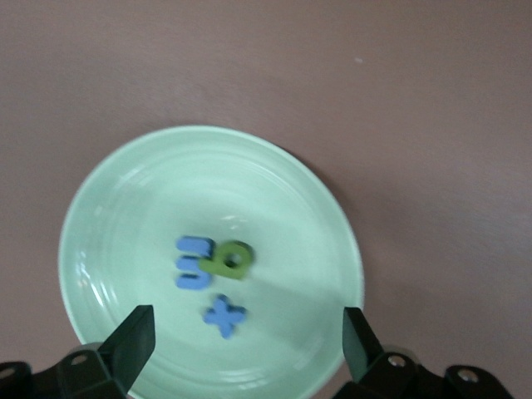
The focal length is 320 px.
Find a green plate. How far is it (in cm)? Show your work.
Pixel: (166, 182)
Edge pixels: (58, 262), (362, 262)
Apparent size = 362 - 58 = 304 px
Physical size: about 19.7 cm
Distance = focal length * physical size / apparent size = 320 * 19.7 / 304 = 20.7 cm
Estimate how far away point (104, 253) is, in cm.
22.9
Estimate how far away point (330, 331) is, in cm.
20.9
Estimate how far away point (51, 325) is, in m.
0.253
